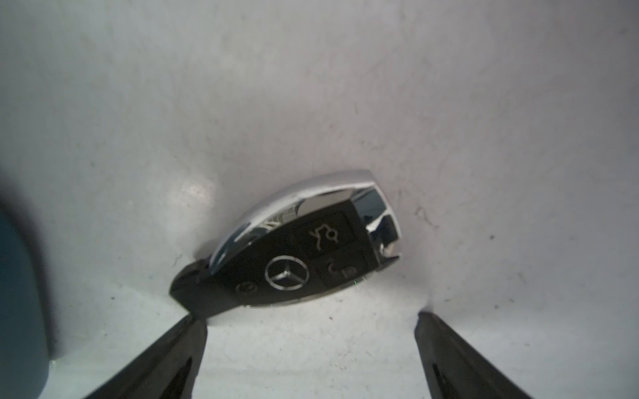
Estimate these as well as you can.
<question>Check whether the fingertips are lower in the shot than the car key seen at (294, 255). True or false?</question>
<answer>true</answer>
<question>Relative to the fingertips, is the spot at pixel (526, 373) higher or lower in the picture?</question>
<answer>lower</answer>
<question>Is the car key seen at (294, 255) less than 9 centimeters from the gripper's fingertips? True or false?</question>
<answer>true</answer>
